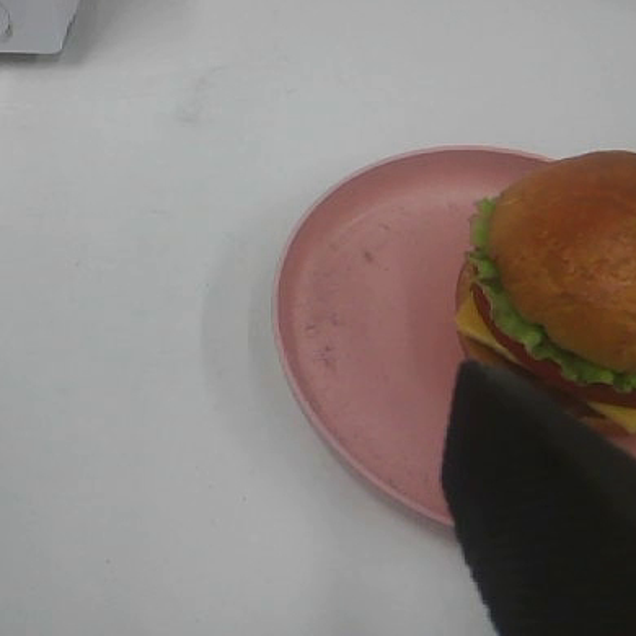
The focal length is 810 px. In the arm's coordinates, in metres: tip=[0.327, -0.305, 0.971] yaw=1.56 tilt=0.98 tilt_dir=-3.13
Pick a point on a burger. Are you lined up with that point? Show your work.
Burger: pixel (604, 284)
Going straight down, the gripper lands: below the picture
Gap right in the picture: about 0.146 m
Gap up in the picture: about 0.110 m
Picture right, in the arm's axes = (cos(yaw), sin(yaw)) = (cos(1.56), sin(1.56)) = (0.011, 1.000)
Picture up, in the arm's axes = (-sin(yaw), cos(yaw)) = (-1.000, 0.011)
Move = gap right * picture right + gap up * picture up = 0.146 * (0.011, 1.000) + 0.110 * (-1.000, 0.011) = (-0.108, 0.147) m
New position = tip + move = (0.327, -0.305) + (-0.108, 0.147) = (0.219, -0.158) m
Distance to move = sqrt((-0.108)^2 + 0.147^2) = 0.182 m
Lined up (within 0.02 m)? 0.182 >= 0.02, so no
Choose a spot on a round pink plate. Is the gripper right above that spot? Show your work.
Round pink plate: pixel (372, 312)
Going straight down, the gripper lands: below the picture
Gap right in the picture: about 0.078 m
Gap up in the picture: about 0.147 m
Picture right, in the arm's axes = (cos(yaw), sin(yaw)) = (cos(1.56), sin(1.56)) = (0.011, 1.000)
Picture up, in the arm's axes = (-sin(yaw), cos(yaw)) = (-1.000, 0.011)
Move = gap right * picture right + gap up * picture up = 0.078 * (0.011, 1.000) + 0.147 * (-1.000, 0.011) = (-0.146, 0.080) m
New position = tip + move = (0.327, -0.305) + (-0.146, 0.080) = (0.181, -0.225) m
Distance to move = sqrt((-0.146)^2 + 0.080^2) = 0.166 m
Lined up (within 0.02 m)? 0.166 >= 0.02, so no
